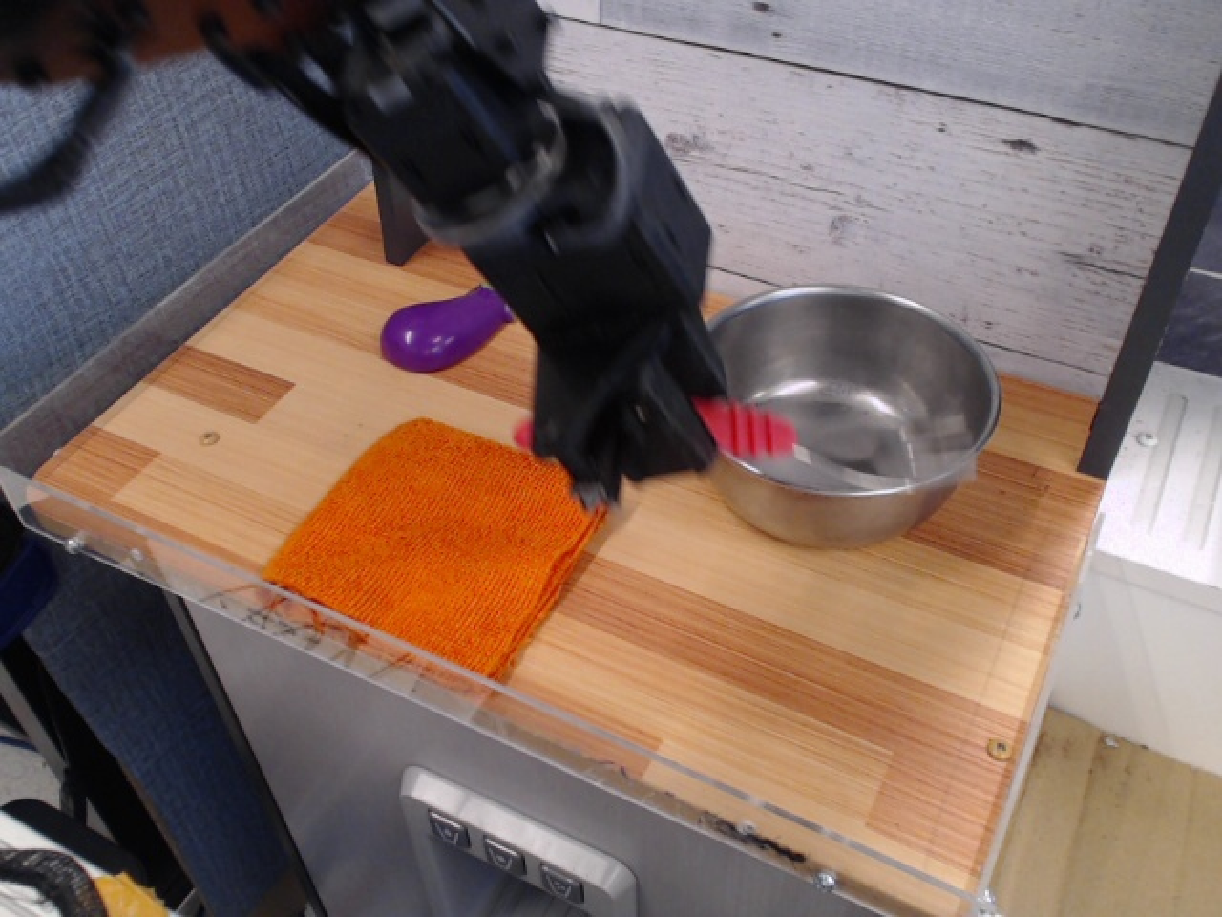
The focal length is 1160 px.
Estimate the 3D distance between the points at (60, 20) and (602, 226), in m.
0.126
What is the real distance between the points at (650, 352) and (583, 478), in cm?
6.6
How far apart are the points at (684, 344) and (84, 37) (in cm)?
18.5
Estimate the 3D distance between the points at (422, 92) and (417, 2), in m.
0.030
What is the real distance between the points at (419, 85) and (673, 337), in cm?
11.7
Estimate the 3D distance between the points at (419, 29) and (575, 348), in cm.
8.3
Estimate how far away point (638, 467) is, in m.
0.336
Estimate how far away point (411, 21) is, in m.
0.253
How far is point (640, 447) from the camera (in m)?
0.329
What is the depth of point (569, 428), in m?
0.276
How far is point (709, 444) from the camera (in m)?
0.328
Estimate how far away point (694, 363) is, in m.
0.342
